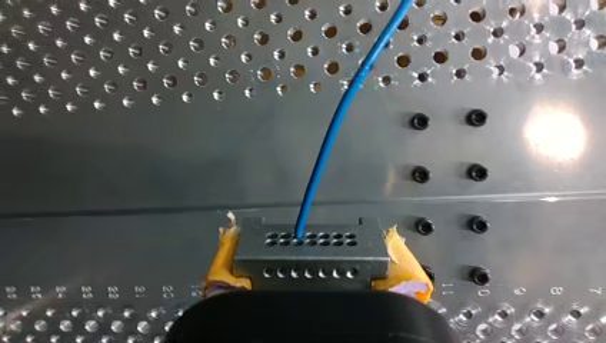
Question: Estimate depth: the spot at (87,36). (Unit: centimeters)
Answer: I'd estimate 27.0cm.

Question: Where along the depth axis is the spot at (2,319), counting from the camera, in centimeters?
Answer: Somewhere near 31.3cm.

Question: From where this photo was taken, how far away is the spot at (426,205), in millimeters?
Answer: Roughly 252mm.

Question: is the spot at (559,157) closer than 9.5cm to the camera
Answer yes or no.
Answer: no

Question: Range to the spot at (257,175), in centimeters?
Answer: The camera is 26.6cm from the spot at (257,175).

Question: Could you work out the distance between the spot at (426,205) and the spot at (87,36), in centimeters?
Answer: Approximately 23.3cm.

